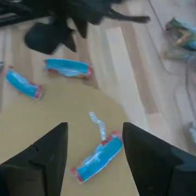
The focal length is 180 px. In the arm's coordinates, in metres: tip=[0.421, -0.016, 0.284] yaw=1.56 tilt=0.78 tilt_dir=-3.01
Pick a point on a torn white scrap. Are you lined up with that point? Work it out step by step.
Torn white scrap: at (100, 127)
Going straight down, the gripper lands at: (104, 161)
Error right in the image ≈ -0.005 m
Error up in the image ≈ 0.075 m
Image right, in the arm's axes = (cos(yaw), sin(yaw)) = (cos(1.56), sin(1.56)) = (0.011, 1.000)
Image up, in the arm's axes = (-sin(yaw), cos(yaw)) = (-1.000, 0.011)
Move = error right × image right + error up × image up = -0.005 × (0.011, 1.000) + 0.075 × (-1.000, 0.011) = (-0.075, -0.004) m
Target = tip + move = (0.421, -0.016) + (-0.075, -0.004) = (0.346, -0.020) m
Length of the move = √((-0.075)² + (-0.004)²) = 0.075 m
Lined up (within 0.02 m)? 0.075 ≥ 0.02, so no
